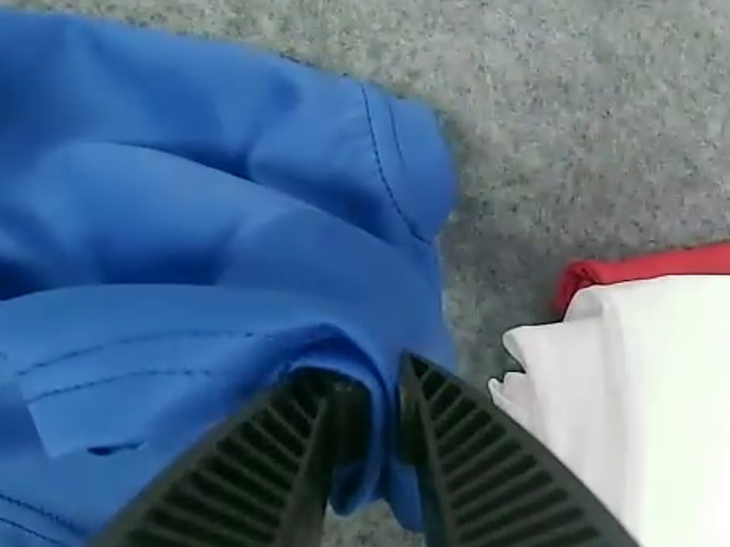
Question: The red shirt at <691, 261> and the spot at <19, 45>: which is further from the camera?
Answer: the red shirt at <691, 261>

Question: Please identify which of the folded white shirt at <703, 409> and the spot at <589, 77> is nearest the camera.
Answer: the folded white shirt at <703, 409>

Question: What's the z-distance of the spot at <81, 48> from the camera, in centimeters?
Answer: about 22.6 centimeters

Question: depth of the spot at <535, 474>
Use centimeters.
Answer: about 9.8 centimeters

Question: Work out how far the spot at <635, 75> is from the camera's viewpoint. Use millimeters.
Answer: about 313 millimeters

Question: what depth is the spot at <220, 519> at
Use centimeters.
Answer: about 9.2 centimeters

